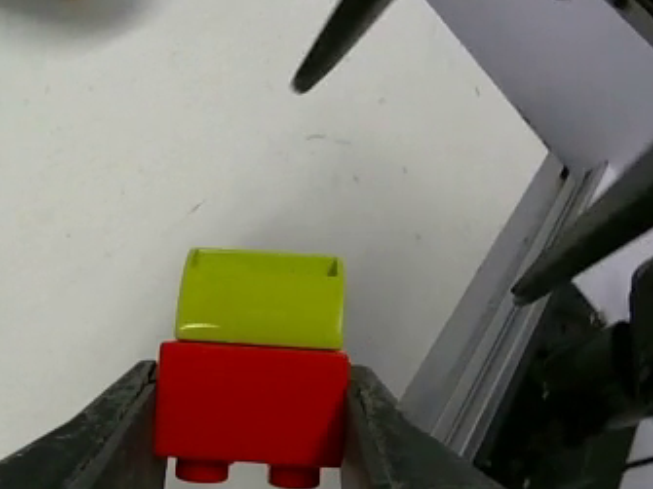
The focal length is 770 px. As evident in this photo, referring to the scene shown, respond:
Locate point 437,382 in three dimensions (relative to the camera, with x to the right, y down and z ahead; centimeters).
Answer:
(6.6, 8.3, 46.0)

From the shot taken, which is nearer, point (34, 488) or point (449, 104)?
point (34, 488)

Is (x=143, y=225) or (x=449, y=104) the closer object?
(x=143, y=225)

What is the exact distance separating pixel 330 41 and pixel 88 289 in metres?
0.188

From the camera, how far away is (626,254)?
0.673m

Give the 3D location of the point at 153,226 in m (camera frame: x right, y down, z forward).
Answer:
(-0.086, -0.009, 0.379)

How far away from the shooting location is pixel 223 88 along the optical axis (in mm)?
454

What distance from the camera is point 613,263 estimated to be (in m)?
0.651

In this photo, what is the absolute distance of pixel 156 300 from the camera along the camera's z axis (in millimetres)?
360

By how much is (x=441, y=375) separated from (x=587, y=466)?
133 millimetres

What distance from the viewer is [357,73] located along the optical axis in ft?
1.791

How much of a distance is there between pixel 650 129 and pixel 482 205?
214 millimetres

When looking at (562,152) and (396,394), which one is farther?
(562,152)

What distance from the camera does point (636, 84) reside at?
67.0cm

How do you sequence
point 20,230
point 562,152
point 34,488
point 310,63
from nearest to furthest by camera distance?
point 34,488
point 310,63
point 20,230
point 562,152

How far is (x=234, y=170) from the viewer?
0.431m

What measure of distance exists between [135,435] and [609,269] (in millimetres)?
594

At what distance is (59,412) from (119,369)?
1.37 inches

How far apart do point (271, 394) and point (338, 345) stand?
0.072 ft

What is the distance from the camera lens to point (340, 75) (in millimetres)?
533

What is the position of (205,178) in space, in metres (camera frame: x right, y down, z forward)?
(-0.066, -0.035, 0.415)

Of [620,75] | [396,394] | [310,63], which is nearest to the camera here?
[310,63]

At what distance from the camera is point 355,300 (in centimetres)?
44.6
